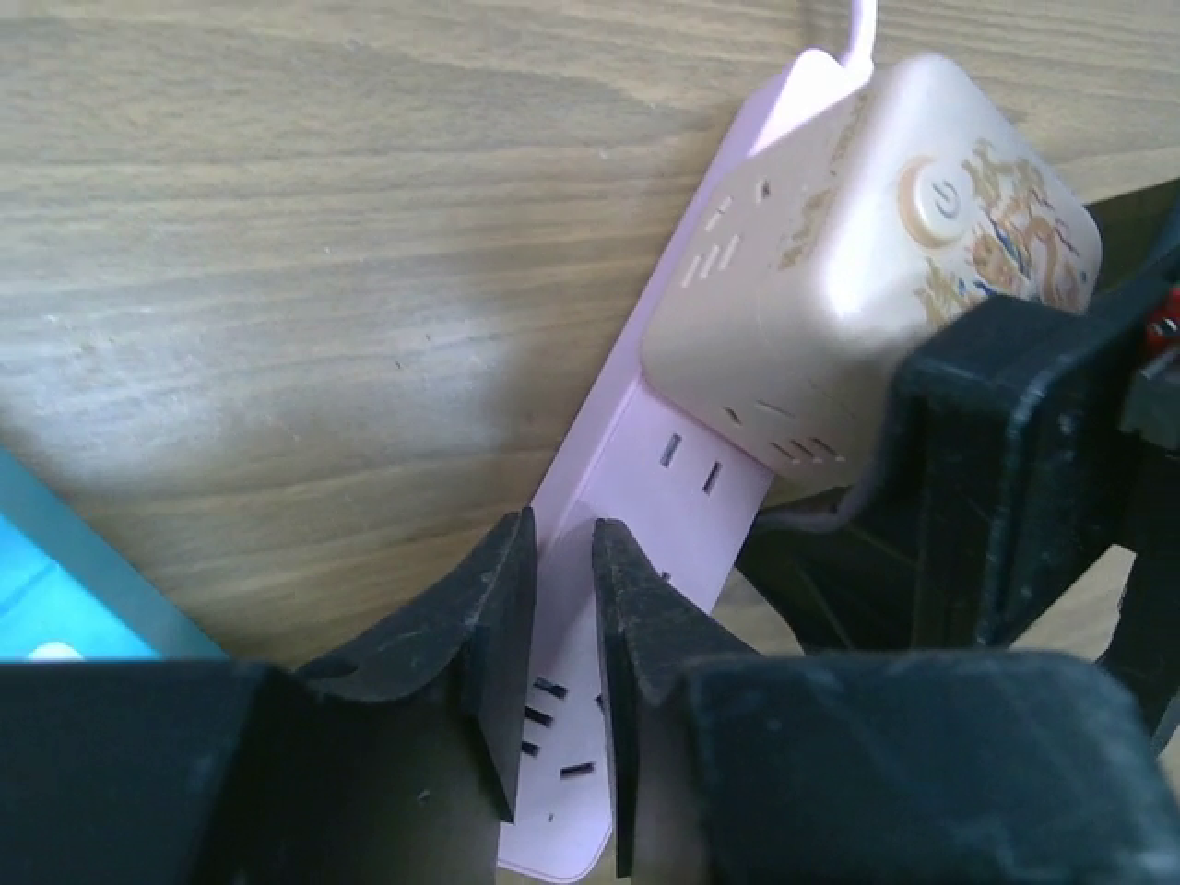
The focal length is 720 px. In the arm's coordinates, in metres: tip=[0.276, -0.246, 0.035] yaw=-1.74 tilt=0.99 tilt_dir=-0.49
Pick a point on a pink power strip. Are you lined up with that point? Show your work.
Pink power strip: at (637, 461)
Spot straight below the gripper: (566, 531)
Offset right in the image ≈ 0.015 m
Offset up in the image ≈ 0.015 m
Image right, in the arm's axes = (cos(yaw), sin(yaw)) = (cos(-1.74), sin(-1.74)) = (-0.168, -0.986)
Image up, in the arm's axes = (-sin(yaw), cos(yaw)) = (0.986, -0.168)
Move = offset right × image right + offset up × image up = 0.015 × (-0.168, -0.986) + 0.015 × (0.986, -0.168) = (0.012, -0.017) m
New position = tip + move = (0.276, -0.246) + (0.012, -0.017) = (0.288, -0.263) m
Length of the move = √(0.012² + (-0.017)²) = 0.021 m
Lined up (within 0.02 m)? 0.021 ≥ 0.02, so no
